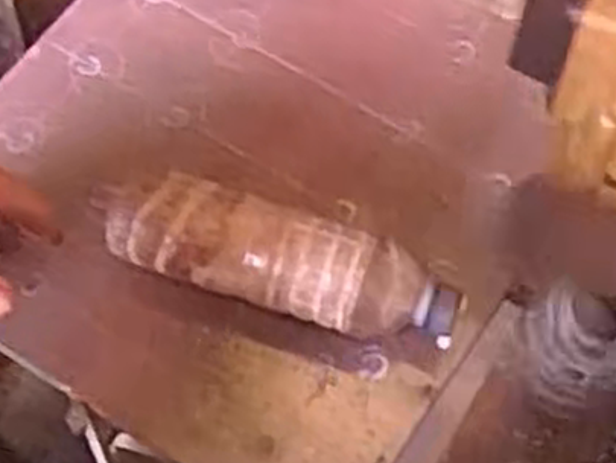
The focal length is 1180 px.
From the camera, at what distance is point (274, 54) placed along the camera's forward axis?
0.87 m

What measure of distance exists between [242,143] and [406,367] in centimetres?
20.0

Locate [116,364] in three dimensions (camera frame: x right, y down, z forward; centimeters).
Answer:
(-12.2, 8.5, 74.6)

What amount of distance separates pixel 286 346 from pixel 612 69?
1.262 feet

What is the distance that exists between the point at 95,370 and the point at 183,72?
24.1cm

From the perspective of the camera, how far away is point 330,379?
0.74 metres

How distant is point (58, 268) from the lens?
2.525 ft

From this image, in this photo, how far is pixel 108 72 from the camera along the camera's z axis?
2.840 feet

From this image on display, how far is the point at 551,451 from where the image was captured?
2.387 ft

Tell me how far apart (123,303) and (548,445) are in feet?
0.94

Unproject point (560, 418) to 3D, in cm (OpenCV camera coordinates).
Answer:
(15.7, 11.6, 73.5)

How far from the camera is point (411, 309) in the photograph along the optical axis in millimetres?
724

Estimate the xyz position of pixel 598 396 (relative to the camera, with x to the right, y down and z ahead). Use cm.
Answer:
(17.9, 10.2, 72.9)

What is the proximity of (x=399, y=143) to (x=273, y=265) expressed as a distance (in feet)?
0.56

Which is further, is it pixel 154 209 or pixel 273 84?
pixel 273 84

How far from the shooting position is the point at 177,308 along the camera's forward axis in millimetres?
768

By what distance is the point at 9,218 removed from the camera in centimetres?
57.4

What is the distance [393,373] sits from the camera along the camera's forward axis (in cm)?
75.5

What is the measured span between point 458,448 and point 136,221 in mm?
247
